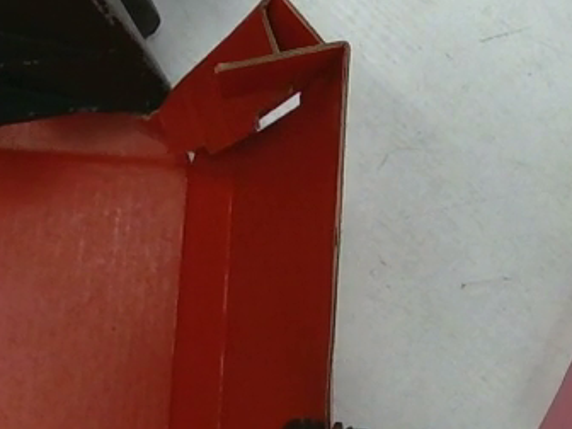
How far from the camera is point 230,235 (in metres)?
0.191

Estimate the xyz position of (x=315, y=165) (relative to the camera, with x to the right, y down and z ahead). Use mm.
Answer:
(7, -11, 146)

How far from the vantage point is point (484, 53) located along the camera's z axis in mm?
250

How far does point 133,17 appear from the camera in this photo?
22.1 cm

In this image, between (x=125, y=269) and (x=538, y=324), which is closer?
(x=125, y=269)

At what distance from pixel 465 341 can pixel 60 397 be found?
0.140 m

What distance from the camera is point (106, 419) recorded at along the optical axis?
0.716 feet

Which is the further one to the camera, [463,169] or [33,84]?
[463,169]

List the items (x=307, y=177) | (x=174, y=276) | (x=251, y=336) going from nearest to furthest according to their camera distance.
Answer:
(x=307, y=177), (x=251, y=336), (x=174, y=276)

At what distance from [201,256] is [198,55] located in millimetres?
74

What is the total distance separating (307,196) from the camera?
0.148 m

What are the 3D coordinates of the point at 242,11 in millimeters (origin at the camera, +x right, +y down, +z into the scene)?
(-15, -73, 239)

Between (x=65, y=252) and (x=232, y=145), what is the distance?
0.071 metres

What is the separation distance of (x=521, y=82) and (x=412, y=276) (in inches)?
3.39

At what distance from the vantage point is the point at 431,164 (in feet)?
0.808

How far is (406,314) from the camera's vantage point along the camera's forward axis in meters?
0.244

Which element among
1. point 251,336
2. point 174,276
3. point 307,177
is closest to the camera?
point 307,177

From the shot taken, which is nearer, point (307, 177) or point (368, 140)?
point (307, 177)

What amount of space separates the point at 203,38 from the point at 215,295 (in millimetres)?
95

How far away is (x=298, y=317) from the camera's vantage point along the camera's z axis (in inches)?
5.79

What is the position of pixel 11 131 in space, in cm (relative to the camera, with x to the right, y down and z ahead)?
(-9.0, -2.7, 22.3)

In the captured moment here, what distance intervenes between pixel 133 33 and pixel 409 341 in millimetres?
142

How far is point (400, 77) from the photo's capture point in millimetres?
245
